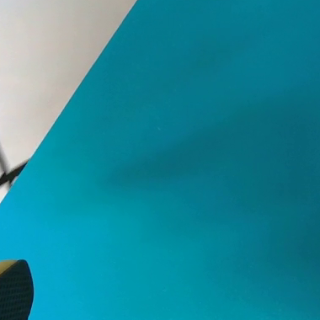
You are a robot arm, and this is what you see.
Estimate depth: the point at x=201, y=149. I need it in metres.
0.102 metres
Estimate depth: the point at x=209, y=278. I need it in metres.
0.108 metres
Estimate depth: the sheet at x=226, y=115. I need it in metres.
0.097 metres
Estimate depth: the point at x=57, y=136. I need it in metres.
0.124 metres
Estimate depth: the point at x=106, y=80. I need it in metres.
0.112 metres
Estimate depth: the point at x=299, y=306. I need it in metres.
0.097 metres
